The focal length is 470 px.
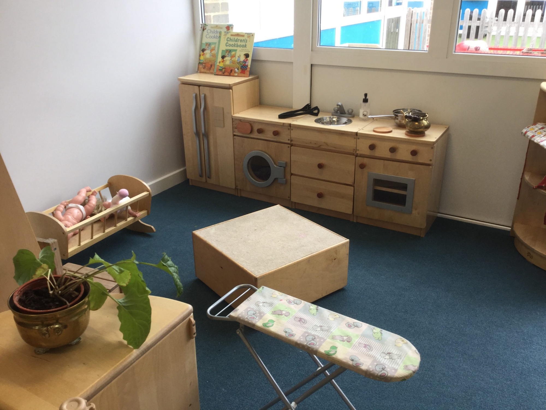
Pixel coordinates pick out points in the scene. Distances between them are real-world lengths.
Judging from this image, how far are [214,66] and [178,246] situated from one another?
174 centimetres

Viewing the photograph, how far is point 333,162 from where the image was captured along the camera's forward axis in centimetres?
342

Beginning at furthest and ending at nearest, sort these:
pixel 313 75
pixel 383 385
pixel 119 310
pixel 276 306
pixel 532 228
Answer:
pixel 313 75 → pixel 532 228 → pixel 383 385 → pixel 276 306 → pixel 119 310

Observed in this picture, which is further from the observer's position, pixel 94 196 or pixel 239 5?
pixel 239 5

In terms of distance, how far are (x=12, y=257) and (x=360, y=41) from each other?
2875 millimetres

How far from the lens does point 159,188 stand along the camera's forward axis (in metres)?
4.09

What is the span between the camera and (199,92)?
3840 mm

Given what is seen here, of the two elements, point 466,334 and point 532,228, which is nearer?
point 466,334

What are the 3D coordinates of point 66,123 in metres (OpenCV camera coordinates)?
(-1.41, -0.55, 3.20)

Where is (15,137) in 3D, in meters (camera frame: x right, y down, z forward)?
(-1.60, -0.42, 2.90)

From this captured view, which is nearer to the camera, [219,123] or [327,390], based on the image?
[327,390]

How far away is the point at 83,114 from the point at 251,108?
135 centimetres

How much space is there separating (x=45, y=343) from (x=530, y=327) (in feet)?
7.35

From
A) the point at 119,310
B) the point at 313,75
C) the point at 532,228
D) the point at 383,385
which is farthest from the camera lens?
the point at 313,75

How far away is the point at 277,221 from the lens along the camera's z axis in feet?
9.17

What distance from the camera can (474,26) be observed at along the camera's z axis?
10.2ft

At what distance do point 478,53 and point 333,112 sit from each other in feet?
3.55

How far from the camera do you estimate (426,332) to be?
235 cm

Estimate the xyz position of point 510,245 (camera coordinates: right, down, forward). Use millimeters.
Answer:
(1596, 272, 3139)

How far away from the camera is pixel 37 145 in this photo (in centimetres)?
304

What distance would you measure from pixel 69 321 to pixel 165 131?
3.03 m

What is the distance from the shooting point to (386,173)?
10.6ft

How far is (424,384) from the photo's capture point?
2039 millimetres
